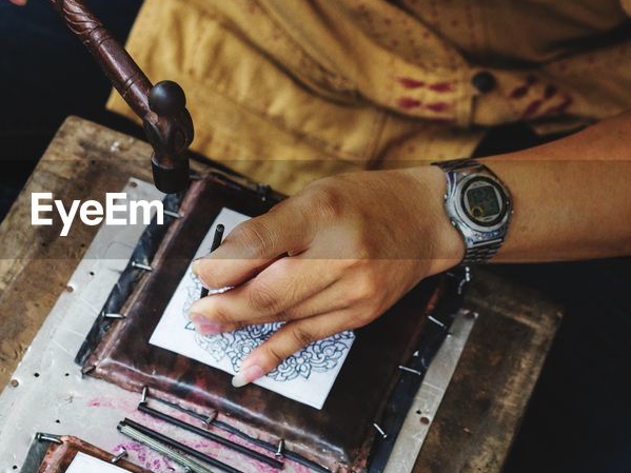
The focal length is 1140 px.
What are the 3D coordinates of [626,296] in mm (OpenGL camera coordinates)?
(296, -57, -1129)

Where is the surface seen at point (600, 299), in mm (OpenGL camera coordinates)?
(272, -60, -1126)

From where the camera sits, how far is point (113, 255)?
976mm

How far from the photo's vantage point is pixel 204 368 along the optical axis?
0.90m

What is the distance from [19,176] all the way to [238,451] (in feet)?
1.55

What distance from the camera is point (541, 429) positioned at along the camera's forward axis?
45.3 inches

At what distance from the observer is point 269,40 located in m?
1.15

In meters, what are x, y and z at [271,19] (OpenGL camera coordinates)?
(-0.05, 0.22, -1.15)

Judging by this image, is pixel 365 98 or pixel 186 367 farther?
pixel 365 98

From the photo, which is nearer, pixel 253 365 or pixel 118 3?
pixel 253 365

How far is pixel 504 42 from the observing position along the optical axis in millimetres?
1130

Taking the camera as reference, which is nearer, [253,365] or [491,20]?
[253,365]

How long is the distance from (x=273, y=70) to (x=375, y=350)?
344 mm

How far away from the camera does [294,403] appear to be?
0.90 m

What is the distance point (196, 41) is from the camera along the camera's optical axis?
3.75 feet

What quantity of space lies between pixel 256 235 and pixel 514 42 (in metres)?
0.42

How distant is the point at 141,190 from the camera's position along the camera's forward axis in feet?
3.34

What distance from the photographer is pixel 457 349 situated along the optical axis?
3.20ft

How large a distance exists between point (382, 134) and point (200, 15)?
22 cm

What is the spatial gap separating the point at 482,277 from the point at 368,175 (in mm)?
166

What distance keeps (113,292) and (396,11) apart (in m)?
0.39
